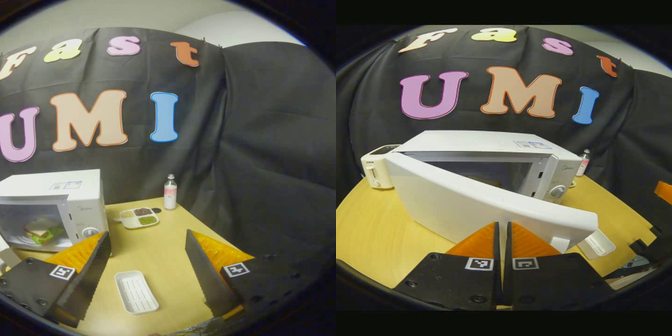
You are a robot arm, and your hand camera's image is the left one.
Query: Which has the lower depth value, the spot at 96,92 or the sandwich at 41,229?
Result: sandwich at 41,229
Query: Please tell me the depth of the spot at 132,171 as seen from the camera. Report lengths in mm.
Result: 758
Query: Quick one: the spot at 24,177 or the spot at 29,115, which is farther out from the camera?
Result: spot at 29,115
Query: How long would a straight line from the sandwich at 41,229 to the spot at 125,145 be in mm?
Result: 558
